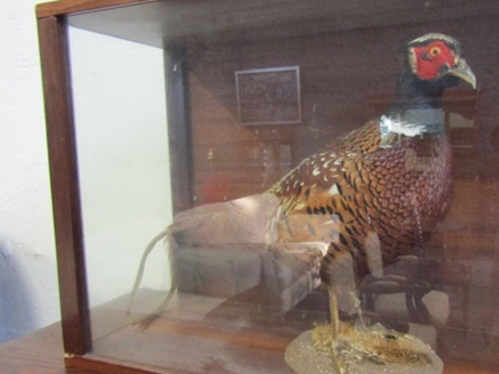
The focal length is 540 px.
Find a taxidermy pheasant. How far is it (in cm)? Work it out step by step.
Location: (354, 193)
Opposite edges: (168, 300), (474, 79)
Size in the image = √((474 − 168)² + (300 − 79)²) = 377 px
Physical size ≈ 44.0 cm
Depth = focal length × physical size ÷ size in the image = 540 × 44.0 ÷ 377 = 63.0 cm
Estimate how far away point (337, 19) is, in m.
0.65
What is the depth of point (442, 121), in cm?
62.9
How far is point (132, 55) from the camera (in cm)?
78.9
